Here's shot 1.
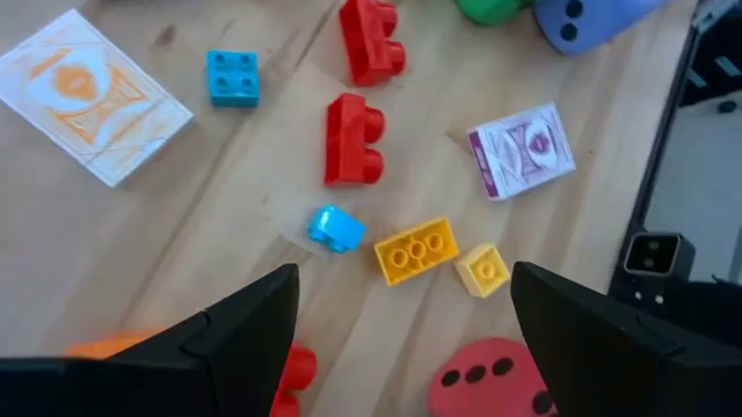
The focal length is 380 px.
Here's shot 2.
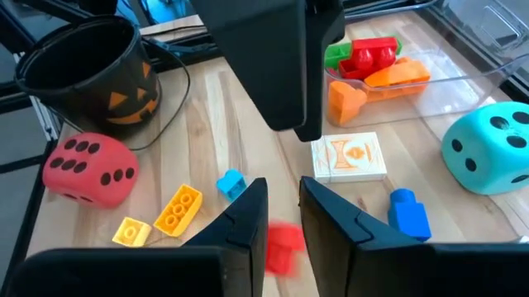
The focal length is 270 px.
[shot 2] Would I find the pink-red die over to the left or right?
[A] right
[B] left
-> B
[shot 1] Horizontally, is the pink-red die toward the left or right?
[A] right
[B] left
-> A
